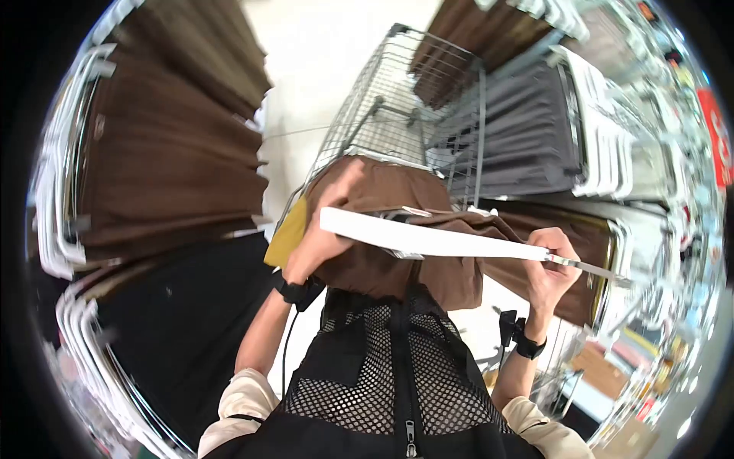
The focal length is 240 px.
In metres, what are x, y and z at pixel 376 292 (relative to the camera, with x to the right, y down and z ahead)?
(-0.016, 0.111, 0.478)

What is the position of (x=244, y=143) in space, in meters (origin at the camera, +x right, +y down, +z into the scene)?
(-0.537, -0.366, 0.736)

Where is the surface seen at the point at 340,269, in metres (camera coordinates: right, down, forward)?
(-0.088, 0.060, 0.461)

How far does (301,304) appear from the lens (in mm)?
373

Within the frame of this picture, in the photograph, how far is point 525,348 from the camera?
0.301 m

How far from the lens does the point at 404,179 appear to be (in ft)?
2.350

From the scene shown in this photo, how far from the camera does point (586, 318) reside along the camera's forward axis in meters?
0.482

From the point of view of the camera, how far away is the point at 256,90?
2.449ft

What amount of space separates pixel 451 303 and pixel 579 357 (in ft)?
5.558

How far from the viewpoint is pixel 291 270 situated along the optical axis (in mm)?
330

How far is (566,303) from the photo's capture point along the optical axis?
0.574m

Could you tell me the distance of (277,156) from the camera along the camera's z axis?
1.263 metres

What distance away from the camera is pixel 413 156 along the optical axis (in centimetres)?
92.9
